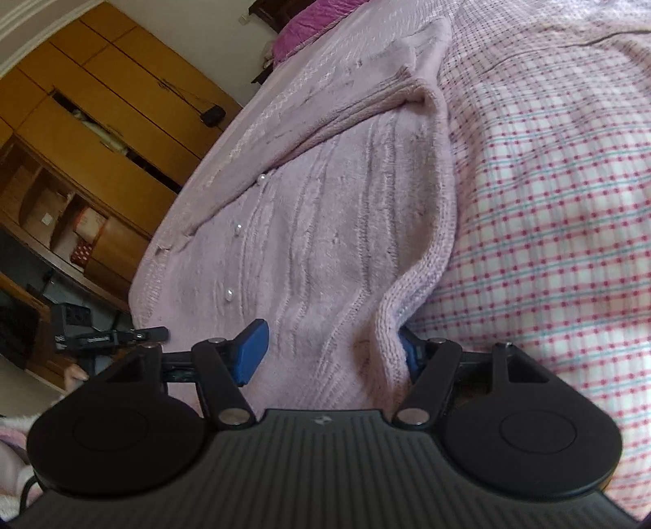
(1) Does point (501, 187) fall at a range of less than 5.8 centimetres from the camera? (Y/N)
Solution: N
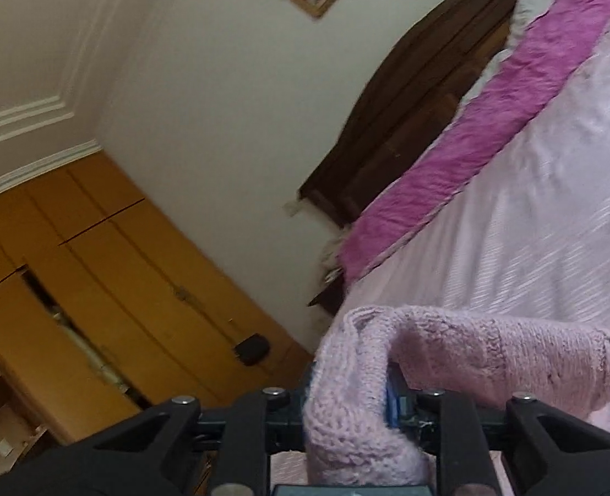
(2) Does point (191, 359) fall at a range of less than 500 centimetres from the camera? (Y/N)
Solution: Y
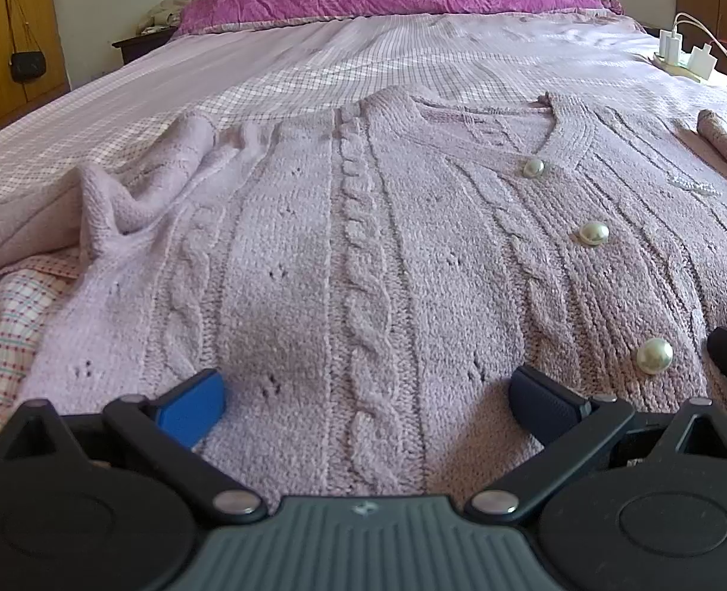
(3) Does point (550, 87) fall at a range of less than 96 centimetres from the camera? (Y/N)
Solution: Y
